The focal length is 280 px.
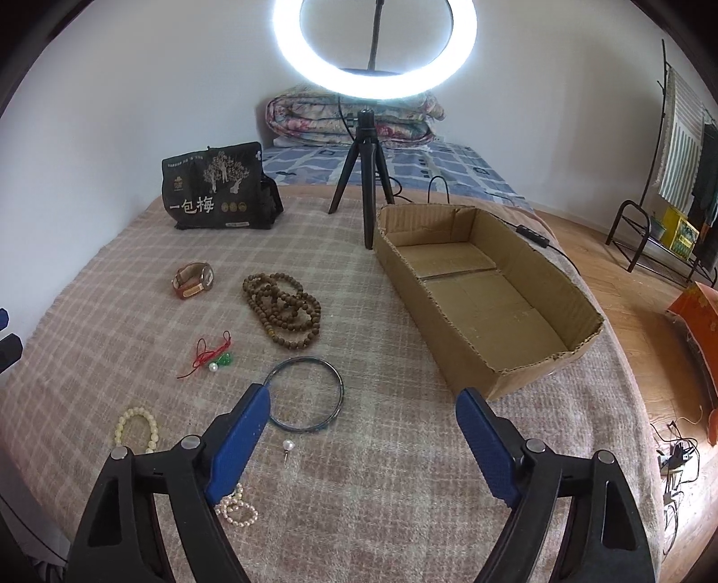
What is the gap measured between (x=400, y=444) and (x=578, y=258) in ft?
4.77

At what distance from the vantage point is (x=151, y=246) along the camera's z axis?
0.40 metres

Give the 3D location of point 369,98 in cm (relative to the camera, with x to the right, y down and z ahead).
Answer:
(1.2, -28.4, 28.7)

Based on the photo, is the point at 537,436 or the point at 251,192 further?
the point at 251,192

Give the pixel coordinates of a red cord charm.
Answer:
(209, 354)

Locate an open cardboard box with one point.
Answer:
(579,287)

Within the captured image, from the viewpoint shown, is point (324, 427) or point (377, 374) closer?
point (324, 427)

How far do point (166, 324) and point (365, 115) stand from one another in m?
0.38

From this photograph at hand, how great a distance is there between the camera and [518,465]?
6.1 centimetres

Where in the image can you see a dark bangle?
(308,393)

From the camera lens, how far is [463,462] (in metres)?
0.17

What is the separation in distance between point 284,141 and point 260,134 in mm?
132

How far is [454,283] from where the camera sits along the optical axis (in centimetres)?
31.7

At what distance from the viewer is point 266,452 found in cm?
18.0

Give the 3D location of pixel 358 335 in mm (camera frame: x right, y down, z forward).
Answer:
(-2, 23, 263)

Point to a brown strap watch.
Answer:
[194,279]

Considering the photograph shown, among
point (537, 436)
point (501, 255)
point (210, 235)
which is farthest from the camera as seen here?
point (210, 235)

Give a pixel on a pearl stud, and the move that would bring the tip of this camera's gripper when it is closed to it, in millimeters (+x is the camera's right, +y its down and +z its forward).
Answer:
(286, 445), offset (-56, 62, 52)

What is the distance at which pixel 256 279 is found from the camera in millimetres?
318

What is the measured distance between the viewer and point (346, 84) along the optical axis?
0.886 ft

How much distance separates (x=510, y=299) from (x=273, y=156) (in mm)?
998

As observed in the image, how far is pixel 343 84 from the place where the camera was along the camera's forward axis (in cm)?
27.0
